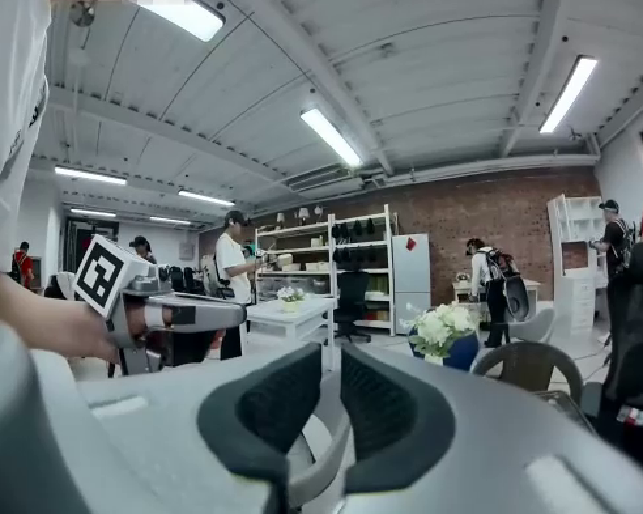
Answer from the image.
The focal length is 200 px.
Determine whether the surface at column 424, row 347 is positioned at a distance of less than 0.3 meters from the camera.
no

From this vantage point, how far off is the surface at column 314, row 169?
3.16 meters

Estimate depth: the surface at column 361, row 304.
2.60 meters

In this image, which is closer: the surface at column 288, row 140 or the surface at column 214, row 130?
the surface at column 214, row 130

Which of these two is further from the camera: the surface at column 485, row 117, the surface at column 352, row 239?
the surface at column 352, row 239

